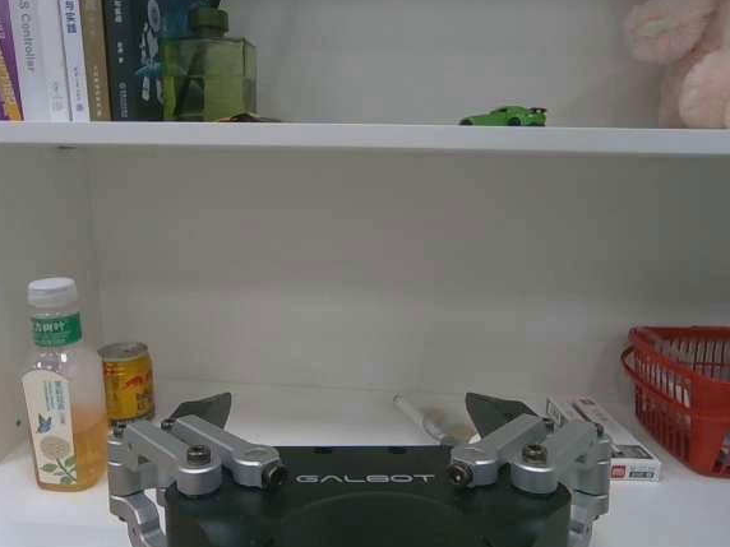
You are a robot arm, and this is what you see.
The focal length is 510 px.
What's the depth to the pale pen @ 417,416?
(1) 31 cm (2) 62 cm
2
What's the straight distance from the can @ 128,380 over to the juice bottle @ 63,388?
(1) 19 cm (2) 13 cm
2
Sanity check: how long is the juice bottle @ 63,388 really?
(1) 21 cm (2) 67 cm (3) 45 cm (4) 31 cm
1
